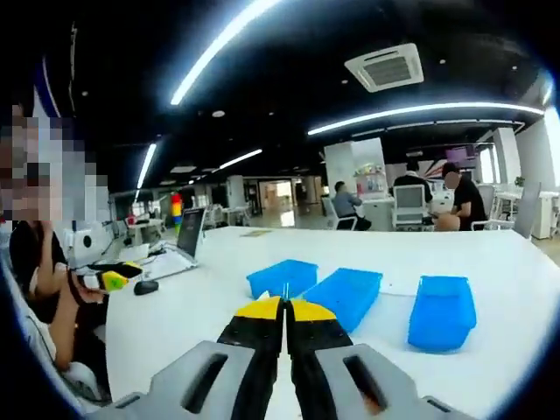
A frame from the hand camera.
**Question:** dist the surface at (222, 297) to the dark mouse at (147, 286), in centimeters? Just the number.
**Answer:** 28

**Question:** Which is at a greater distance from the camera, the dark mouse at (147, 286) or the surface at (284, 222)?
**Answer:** surface at (284, 222)

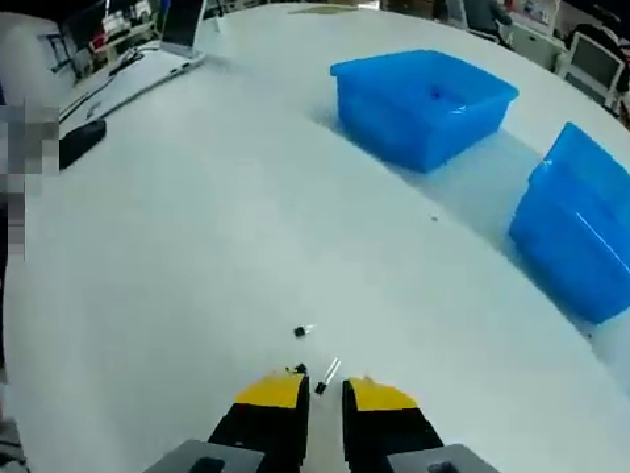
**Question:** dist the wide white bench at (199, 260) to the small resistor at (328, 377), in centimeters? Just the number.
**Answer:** 11

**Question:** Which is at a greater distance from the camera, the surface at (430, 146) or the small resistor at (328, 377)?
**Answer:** surface at (430, 146)

